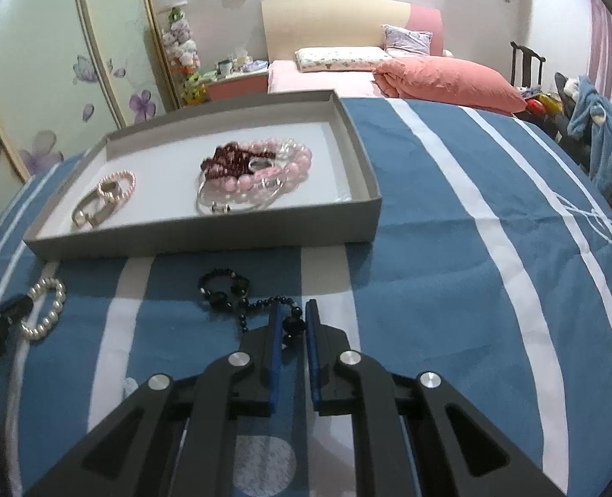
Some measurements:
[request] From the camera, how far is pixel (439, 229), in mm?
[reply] 165 mm
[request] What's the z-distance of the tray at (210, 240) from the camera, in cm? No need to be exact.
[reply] 15 cm
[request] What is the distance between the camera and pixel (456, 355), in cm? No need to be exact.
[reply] 11 cm
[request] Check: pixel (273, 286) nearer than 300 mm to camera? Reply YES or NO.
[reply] YES
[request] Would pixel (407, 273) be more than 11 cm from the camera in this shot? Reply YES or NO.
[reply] YES
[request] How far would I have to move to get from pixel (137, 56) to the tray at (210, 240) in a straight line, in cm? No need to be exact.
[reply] 203 cm
